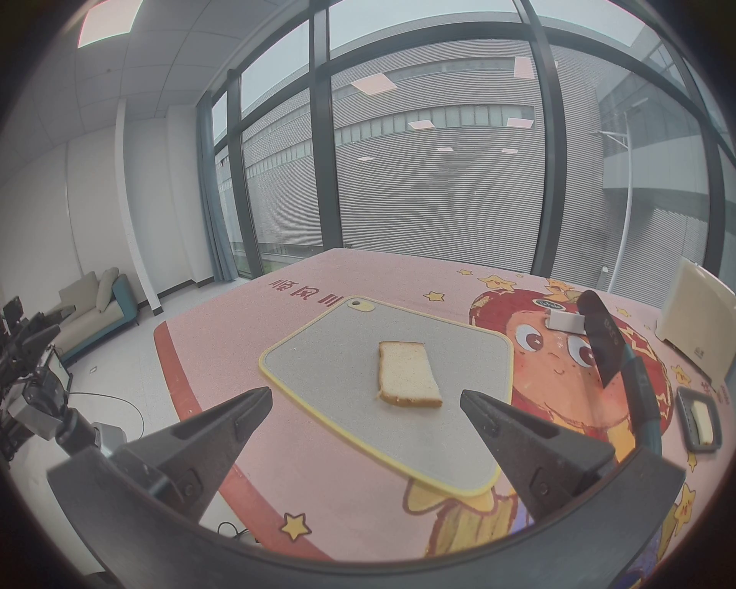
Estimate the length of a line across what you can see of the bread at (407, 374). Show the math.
Actual size ≈ 5.2 cm
Opposite edges: (378, 374), (432, 374)
Apparent size = 432 - 378 = 54 px
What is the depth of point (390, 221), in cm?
136.7
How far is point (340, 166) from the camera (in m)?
1.374
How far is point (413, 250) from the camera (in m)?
1.362
